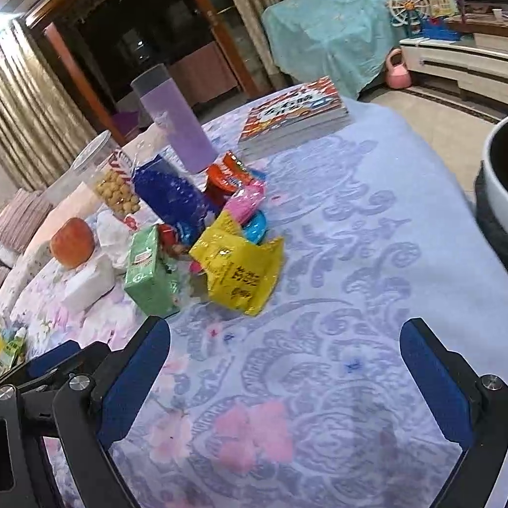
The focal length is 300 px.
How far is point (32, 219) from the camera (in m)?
1.771
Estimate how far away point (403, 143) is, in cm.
28.4
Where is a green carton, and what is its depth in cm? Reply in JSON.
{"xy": [149, 274], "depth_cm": 22.8}
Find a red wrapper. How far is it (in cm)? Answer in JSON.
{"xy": [228, 178], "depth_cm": 32.0}
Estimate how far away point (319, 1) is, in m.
1.643
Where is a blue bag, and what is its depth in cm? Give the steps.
Location: (174, 195)
Endpoints: (155, 213), (191, 181)
Span in the image = sqrt((191 - 155)^2 + (213 - 181)^2) = 48 px
Actual span: about 4.4 cm
Depth = focal length * actual span / span in the image = 300 * 4.4 / 48 = 27.5 cm
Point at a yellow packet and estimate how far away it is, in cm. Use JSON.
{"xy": [240, 264], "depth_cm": 20.7}
